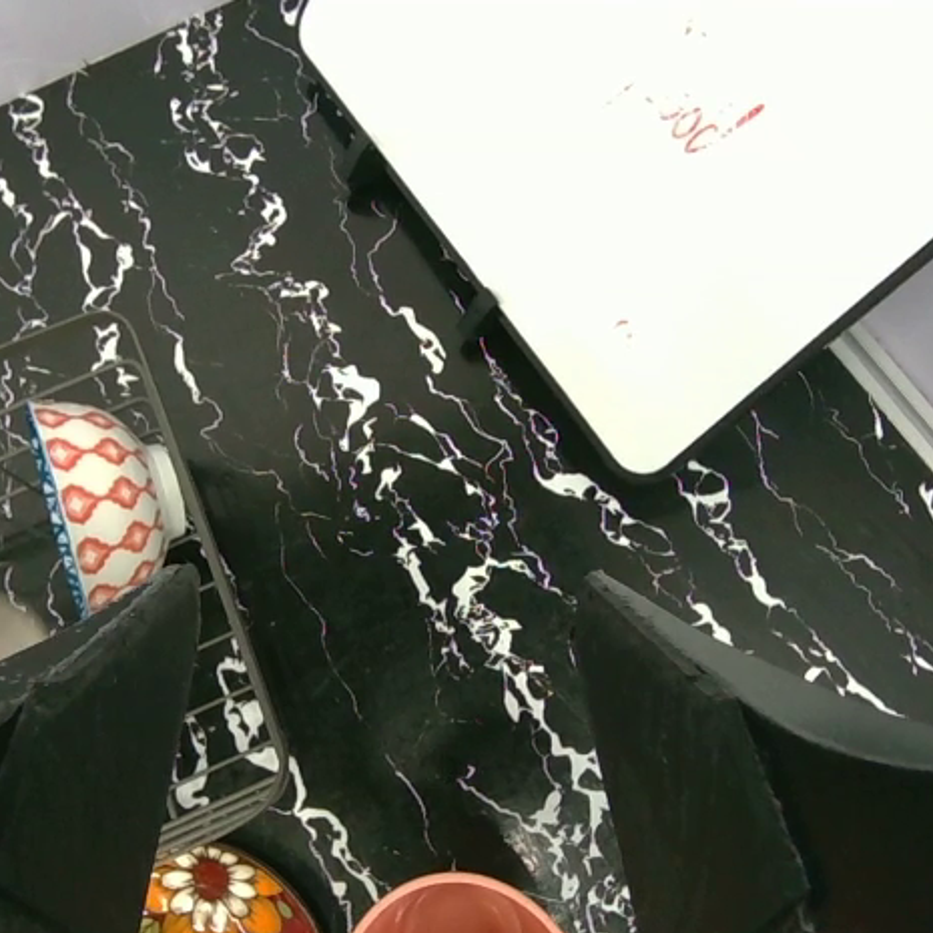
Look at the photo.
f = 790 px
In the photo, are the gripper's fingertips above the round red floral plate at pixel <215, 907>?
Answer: Yes.
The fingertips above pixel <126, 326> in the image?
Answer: No.
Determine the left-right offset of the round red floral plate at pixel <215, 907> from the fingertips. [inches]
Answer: For the round red floral plate at pixel <215, 907>: 3.3 in left.
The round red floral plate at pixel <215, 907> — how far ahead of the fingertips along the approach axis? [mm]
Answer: 9 mm forward.
